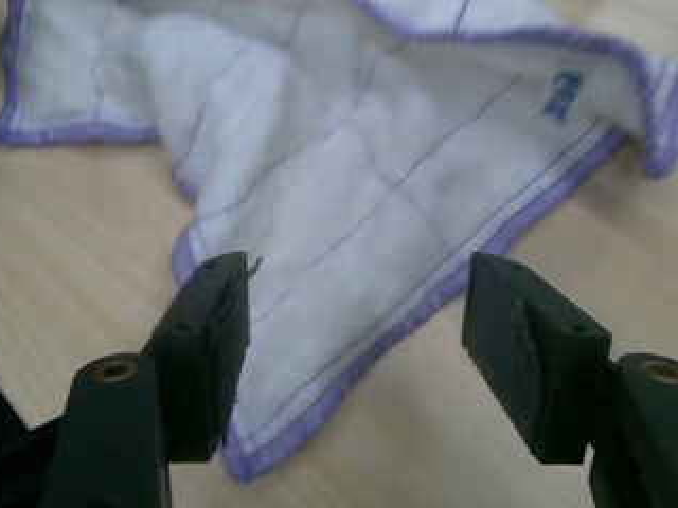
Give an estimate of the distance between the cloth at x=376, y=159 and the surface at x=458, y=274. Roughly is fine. 0.05 m
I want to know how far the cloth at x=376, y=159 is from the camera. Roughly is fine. 0.18 m
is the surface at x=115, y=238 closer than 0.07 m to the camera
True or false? false
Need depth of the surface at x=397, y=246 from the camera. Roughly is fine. 0.16 m
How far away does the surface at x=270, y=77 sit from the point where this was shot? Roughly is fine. 0.17 m
